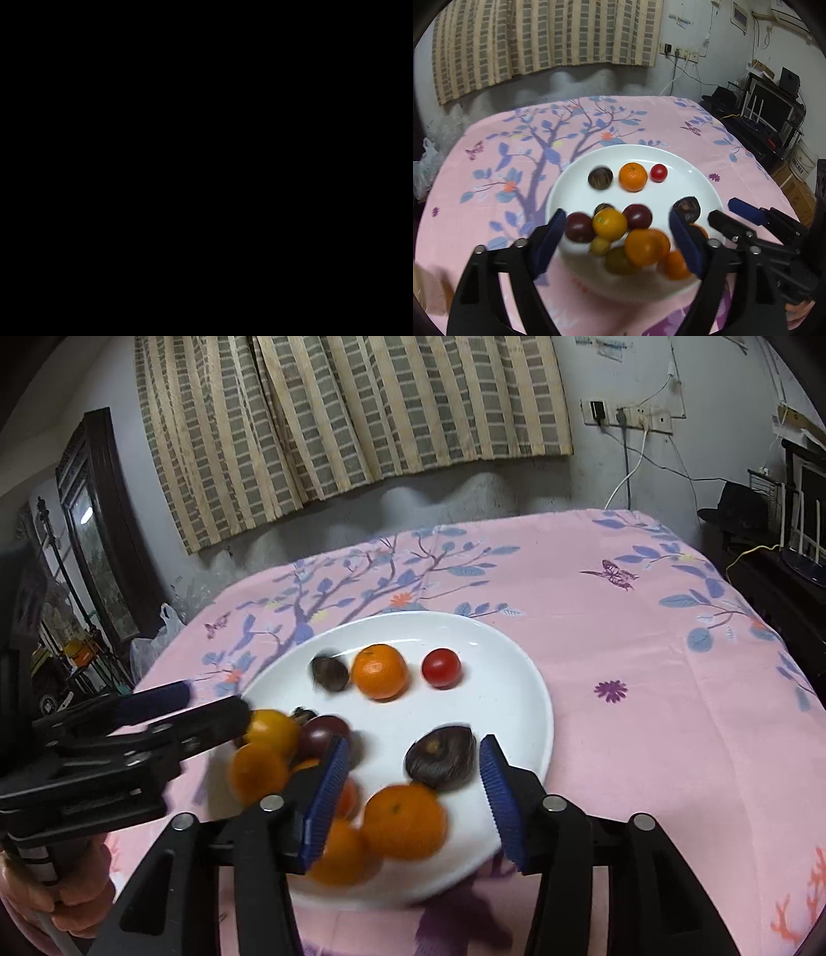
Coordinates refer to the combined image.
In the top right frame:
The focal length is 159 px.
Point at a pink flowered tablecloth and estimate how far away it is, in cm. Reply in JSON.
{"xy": [490, 181], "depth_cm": 23.7}
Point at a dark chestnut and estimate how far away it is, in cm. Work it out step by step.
Position in the image: (600, 179)
Edge pixels: (587, 178), (613, 178)
Size in the image = 613 − 587 = 26 px
Real size ≈ 3.9 cm
Distance from the camera = focal length × real size ÷ size in the image = 159 × 3.9 ÷ 26 = 23.9 cm
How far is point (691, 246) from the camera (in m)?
0.072
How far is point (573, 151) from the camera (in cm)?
31.0
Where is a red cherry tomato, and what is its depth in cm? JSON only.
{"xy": [658, 172], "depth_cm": 25.8}
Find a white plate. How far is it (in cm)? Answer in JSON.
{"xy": [697, 186], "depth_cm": 25.1}
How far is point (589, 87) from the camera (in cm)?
86.8
